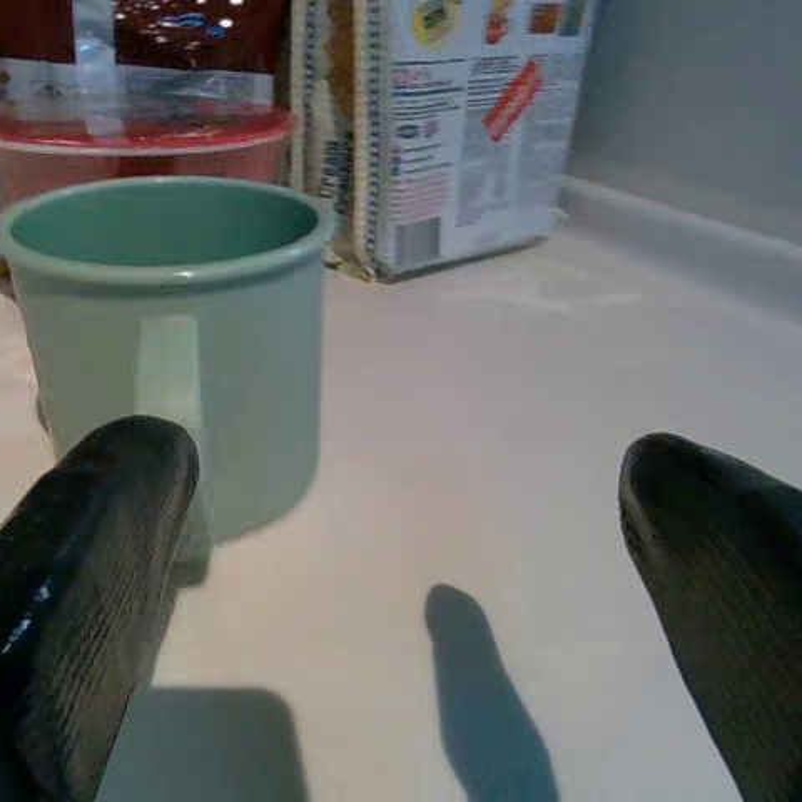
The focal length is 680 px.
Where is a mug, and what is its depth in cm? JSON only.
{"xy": [171, 291], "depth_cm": 14.7}
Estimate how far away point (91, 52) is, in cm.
31.3
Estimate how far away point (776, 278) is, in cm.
33.1
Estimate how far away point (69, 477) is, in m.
0.077
